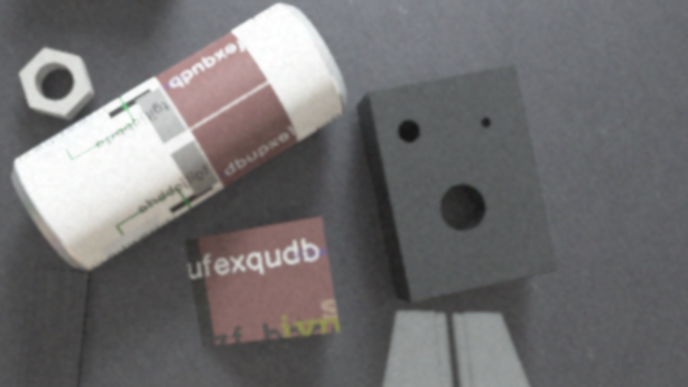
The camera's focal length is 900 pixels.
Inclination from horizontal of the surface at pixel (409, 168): 0 degrees
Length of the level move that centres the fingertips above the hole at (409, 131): 8.3 cm
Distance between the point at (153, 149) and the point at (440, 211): 13.0 cm
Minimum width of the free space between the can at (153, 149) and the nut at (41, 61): 1.1 cm
